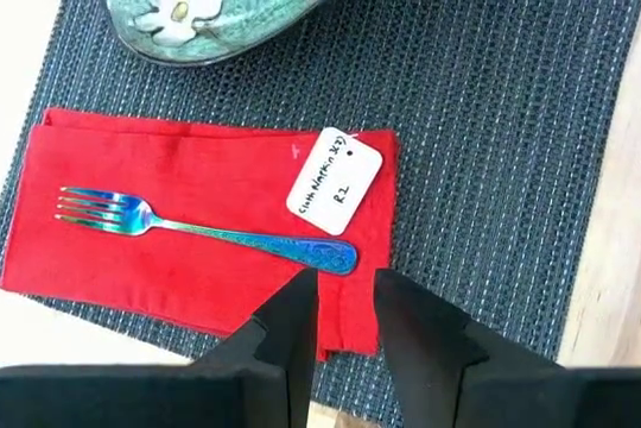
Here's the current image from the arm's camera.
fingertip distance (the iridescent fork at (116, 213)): 17.7 cm.
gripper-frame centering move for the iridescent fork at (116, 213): 12.8 cm left / 2.1 cm down.
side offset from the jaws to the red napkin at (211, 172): 6.9 cm left.
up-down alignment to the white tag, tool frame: 1.4 cm up.
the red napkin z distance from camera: 22.3 cm.
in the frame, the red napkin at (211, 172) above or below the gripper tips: Above.
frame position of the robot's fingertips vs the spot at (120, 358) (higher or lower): Higher.
